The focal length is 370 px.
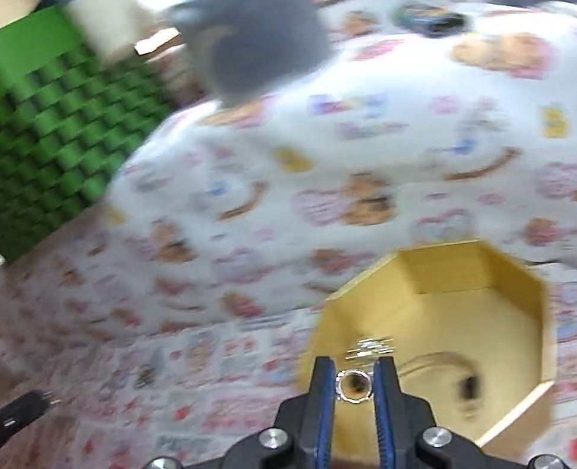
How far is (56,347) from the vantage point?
399 millimetres

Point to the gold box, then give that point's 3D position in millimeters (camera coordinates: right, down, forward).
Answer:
(547,325), at (98, 33, 111)

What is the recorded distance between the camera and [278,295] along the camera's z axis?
0.824ft

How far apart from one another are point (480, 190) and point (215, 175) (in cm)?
14.2

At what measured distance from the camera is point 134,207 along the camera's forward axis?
0.725 ft

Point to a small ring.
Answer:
(354, 385)

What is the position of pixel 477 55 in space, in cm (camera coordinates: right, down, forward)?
(7.5, -7.9, 12.6)

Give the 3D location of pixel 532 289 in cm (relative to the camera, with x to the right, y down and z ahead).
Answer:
(11.1, 2.3, 13.8)

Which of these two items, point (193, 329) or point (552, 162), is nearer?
point (552, 162)

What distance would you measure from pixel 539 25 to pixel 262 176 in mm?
157

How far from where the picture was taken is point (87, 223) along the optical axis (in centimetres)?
23.8

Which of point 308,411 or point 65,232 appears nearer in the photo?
point 308,411

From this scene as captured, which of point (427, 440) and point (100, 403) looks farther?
point (100, 403)

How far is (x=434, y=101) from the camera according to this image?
0.141m

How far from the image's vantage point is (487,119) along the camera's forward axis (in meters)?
0.139

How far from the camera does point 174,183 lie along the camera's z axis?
0.673 feet

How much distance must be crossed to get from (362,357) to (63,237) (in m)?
0.242

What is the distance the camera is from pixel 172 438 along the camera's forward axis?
21.6 centimetres

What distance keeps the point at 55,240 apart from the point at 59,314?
12.3cm
